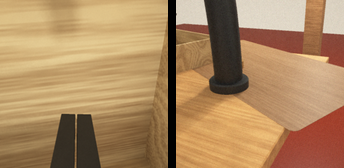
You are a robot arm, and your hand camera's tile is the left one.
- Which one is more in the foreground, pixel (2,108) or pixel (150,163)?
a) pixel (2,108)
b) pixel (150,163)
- a
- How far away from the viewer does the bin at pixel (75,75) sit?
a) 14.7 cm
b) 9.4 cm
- a
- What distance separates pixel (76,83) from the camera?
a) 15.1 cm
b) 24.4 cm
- a
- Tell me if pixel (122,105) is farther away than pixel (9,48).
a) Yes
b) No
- a
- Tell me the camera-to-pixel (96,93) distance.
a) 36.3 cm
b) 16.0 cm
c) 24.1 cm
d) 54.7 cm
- b
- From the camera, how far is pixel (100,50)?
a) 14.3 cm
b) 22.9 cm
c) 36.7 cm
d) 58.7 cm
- a
